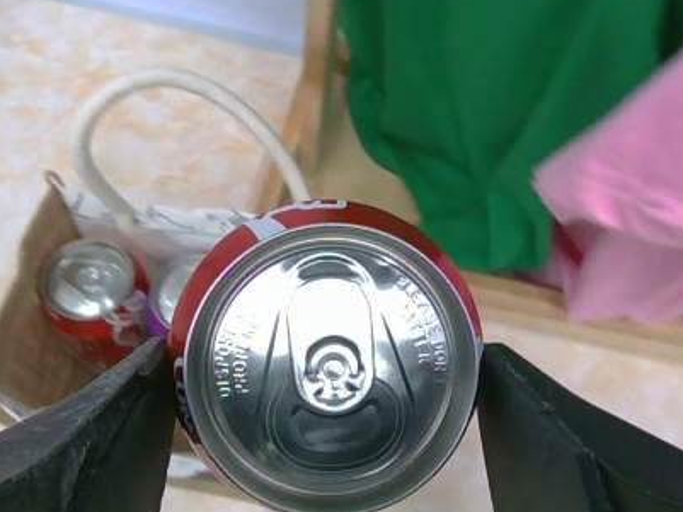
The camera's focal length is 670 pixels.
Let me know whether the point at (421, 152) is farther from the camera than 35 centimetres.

Yes

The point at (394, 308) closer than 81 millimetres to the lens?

No

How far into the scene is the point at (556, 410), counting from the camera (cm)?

10 centimetres

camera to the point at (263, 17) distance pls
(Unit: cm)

66 centimetres

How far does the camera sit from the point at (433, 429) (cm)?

12 centimetres

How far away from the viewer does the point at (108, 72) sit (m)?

0.63 metres

